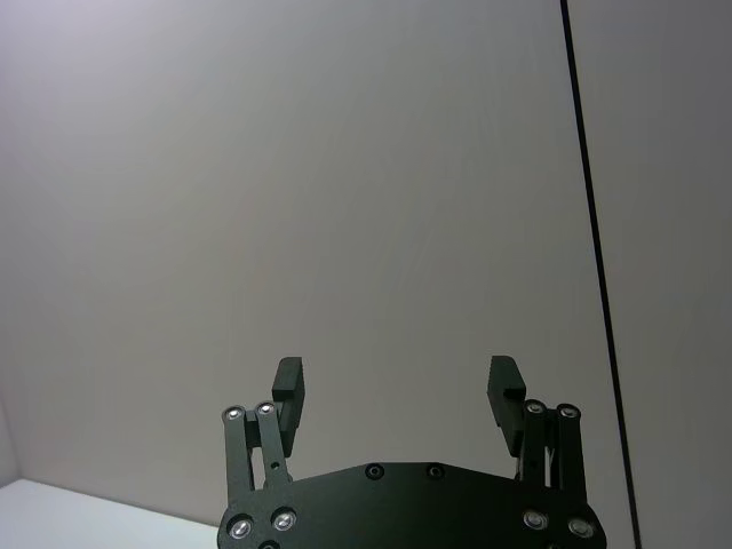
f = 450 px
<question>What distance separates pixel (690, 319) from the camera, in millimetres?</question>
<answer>Its depth is about 290 mm.</answer>
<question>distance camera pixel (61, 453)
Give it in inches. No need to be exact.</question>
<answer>It's 29 in away.</answer>
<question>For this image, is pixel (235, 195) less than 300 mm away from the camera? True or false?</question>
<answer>False</answer>
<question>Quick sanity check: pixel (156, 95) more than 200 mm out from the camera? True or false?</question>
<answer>True</answer>
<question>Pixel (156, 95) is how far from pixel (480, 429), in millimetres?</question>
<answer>Just about 486 mm.</answer>
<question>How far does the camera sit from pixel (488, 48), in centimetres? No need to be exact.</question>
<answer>32 cm from the camera.</answer>
